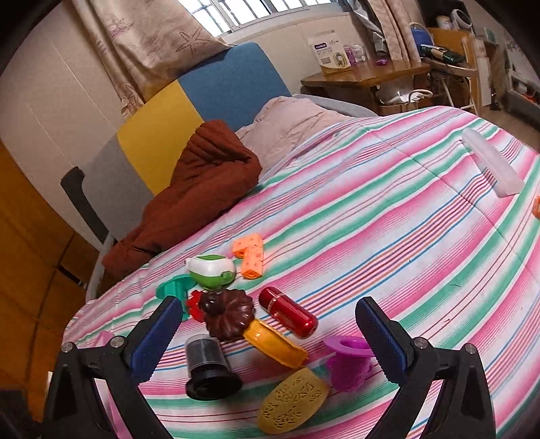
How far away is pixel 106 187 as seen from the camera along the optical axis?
2.545 ft

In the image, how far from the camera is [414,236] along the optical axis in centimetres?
19.5

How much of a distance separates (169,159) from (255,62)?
561mm

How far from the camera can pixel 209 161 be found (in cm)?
46.2

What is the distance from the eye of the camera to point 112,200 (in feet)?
2.653

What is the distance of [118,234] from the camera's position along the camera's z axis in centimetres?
90.6

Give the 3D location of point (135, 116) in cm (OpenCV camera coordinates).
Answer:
(-59.7, -53.5, 67.4)

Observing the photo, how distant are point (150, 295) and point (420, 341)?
0.405 metres

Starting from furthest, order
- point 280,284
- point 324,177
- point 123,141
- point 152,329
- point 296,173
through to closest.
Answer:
1. point 123,141
2. point 296,173
3. point 324,177
4. point 280,284
5. point 152,329

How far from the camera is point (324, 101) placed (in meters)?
0.591

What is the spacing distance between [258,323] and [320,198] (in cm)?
19.9

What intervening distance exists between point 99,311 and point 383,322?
666mm

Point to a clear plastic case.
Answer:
(491,166)

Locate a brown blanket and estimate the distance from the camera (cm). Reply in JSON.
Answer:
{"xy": [199, 196], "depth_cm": 35.8}

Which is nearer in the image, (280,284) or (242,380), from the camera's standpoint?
(242,380)

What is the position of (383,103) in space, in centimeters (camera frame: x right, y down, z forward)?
(49.5, -56.9, 65.2)

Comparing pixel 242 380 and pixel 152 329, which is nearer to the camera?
pixel 152 329

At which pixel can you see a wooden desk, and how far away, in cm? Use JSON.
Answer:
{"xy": [365, 76], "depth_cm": 56.5}

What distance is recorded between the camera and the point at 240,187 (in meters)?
0.345

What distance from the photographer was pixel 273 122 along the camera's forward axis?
0.546m
